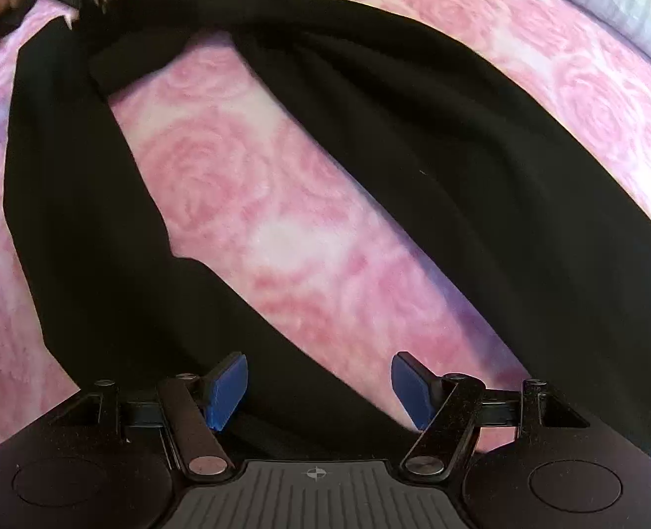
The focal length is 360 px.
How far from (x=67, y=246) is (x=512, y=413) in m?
0.253

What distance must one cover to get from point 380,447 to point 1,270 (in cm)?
28.7

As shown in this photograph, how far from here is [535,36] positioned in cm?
26.3

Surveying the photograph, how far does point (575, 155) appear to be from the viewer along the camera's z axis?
0.750ft

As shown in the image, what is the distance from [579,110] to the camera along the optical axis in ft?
0.803

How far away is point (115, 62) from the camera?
234 millimetres

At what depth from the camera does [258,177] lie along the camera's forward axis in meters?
0.216

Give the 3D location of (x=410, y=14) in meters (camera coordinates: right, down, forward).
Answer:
(0.077, -0.220, 0.262)

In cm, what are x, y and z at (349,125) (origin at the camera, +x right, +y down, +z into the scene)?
(1.6, -8.9, 22.3)

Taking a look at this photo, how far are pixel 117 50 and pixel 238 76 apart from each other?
4.96 inches

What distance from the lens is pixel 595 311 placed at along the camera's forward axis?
19.8 cm

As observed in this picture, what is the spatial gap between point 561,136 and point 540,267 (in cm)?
11.7

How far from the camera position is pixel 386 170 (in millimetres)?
216

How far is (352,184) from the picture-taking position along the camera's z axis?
21.7cm

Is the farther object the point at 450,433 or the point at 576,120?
the point at 576,120

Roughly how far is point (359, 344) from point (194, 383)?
0.119 m

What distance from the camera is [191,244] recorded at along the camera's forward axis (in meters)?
0.206

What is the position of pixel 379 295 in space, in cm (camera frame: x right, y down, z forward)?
(3.0, 1.7, 20.3)

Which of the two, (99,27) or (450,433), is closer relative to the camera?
(450,433)

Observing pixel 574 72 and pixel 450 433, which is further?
pixel 574 72

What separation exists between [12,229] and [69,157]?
71mm
